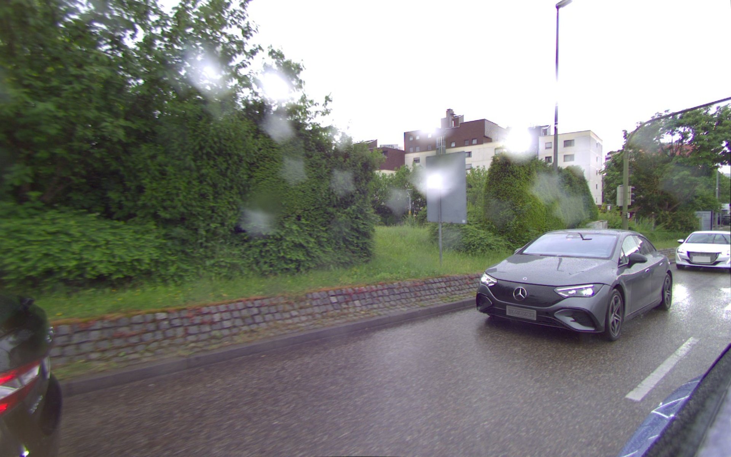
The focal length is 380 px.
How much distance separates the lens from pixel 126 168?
606cm

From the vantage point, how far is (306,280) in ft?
21.4

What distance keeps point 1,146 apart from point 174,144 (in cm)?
270

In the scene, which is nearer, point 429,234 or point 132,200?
point 132,200

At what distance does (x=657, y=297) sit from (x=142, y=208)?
8.88 metres

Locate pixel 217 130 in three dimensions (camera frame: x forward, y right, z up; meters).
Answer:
(6.30, -2.38, 1.50)

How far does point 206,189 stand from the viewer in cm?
645

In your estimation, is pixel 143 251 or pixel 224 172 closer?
pixel 143 251

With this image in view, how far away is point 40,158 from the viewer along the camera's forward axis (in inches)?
211

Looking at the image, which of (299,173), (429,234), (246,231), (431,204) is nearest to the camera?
(246,231)

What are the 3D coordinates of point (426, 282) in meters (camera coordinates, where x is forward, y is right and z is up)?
(7.47, 1.30, -1.11)

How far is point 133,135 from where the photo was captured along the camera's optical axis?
6.08 meters

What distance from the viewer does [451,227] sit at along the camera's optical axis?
41.0 feet

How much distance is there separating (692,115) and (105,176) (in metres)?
33.6

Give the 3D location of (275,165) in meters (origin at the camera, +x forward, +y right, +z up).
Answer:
(7.33, -1.66, 1.10)

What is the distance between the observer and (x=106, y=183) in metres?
6.13

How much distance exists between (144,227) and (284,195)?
8.06ft

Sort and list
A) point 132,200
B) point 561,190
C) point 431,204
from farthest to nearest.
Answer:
point 561,190, point 431,204, point 132,200

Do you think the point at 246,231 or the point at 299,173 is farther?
the point at 299,173

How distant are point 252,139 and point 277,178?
88 cm

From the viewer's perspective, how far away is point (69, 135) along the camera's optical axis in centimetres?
549

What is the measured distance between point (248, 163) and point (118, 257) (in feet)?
9.08

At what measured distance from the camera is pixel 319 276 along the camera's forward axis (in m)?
6.86
